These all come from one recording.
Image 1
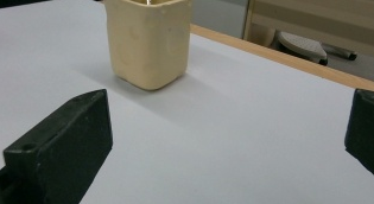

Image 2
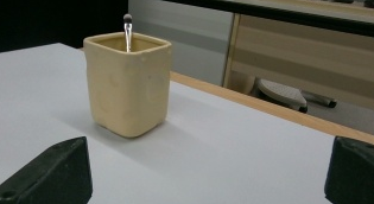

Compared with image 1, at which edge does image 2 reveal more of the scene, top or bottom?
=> Top.
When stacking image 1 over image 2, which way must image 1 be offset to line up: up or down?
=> Down.
